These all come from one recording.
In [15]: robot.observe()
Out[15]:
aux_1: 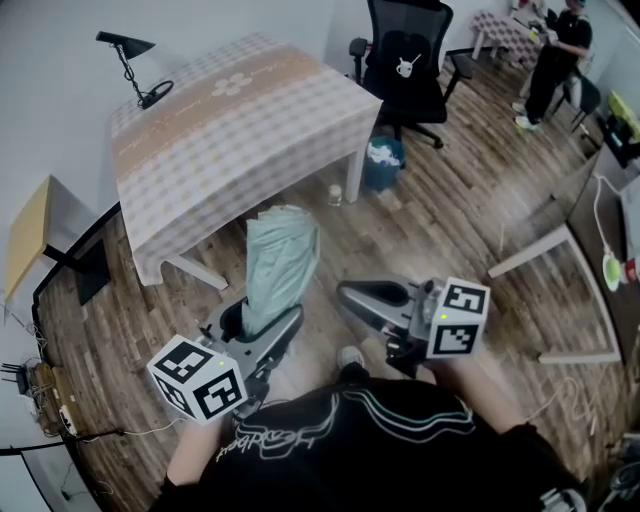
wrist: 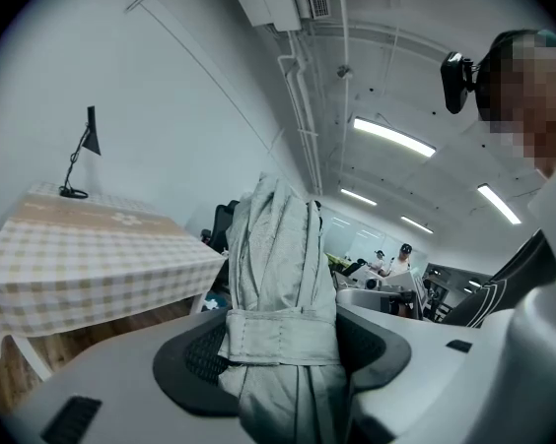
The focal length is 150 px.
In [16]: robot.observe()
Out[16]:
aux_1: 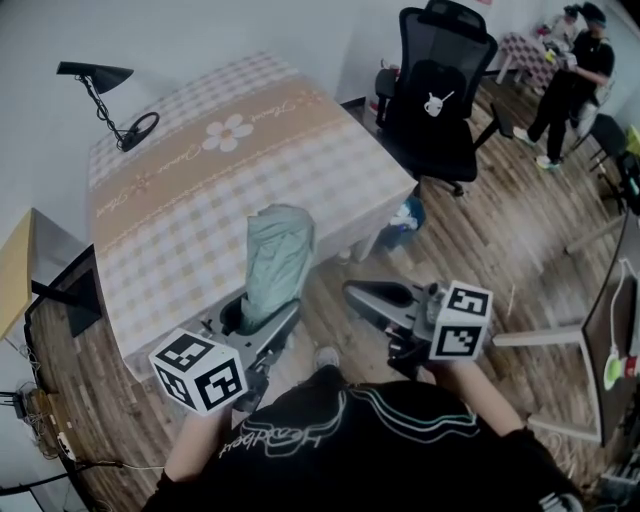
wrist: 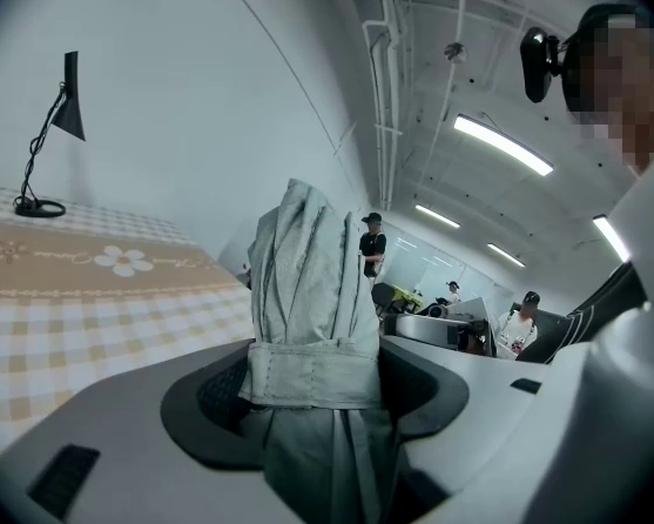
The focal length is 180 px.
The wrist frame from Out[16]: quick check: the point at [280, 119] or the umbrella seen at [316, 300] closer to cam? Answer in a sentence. The nearer one is the umbrella seen at [316, 300].
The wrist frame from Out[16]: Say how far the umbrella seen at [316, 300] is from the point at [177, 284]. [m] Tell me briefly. ~0.56 meters
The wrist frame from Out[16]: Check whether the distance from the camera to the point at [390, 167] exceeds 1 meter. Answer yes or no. Yes
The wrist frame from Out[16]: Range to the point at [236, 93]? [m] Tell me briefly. About 0.75 meters.
